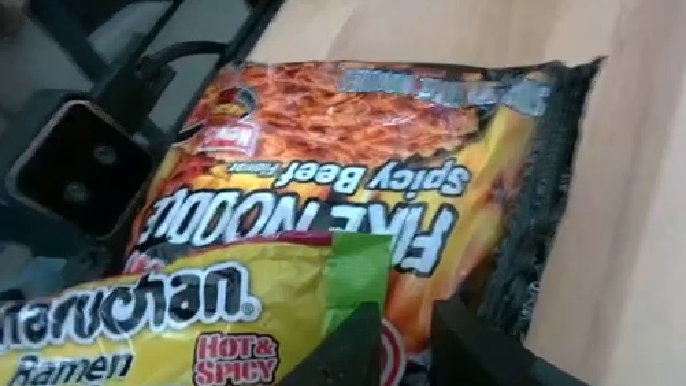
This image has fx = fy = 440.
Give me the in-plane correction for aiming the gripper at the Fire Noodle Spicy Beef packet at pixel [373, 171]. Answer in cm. left: 1 centimeter, then up: 3 centimeters
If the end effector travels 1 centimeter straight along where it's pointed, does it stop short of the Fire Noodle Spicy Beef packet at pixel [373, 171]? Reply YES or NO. YES
